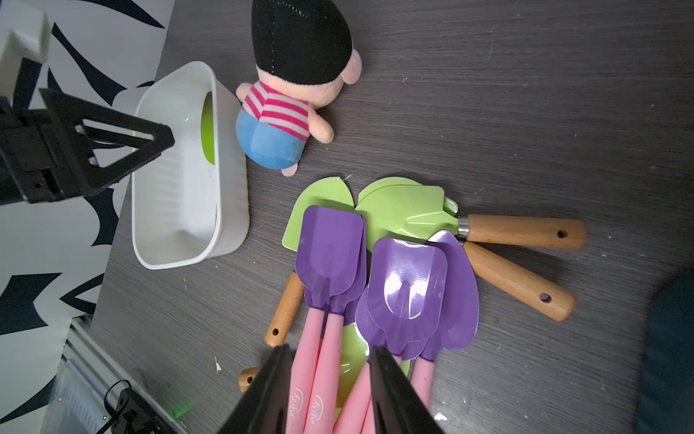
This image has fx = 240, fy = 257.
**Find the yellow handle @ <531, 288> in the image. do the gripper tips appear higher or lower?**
In the image, the gripper tips appear lower than the yellow handle @ <531, 288>.

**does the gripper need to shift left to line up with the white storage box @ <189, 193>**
yes

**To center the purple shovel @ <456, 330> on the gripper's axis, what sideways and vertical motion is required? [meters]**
Move the gripper 0.105 m right and 0.090 m down.

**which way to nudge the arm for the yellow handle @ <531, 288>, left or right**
Pretty sure it's right.

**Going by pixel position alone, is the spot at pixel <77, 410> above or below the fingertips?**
In the photo, the spot at pixel <77, 410> is below the fingertips.

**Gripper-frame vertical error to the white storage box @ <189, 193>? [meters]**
Shift 0.053 m down.

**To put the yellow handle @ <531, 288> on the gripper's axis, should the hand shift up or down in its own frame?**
Move down.

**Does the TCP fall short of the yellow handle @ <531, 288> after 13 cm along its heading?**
no

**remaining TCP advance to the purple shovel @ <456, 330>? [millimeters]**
Close to 88 mm.

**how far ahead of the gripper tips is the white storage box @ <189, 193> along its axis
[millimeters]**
About 302 mm.

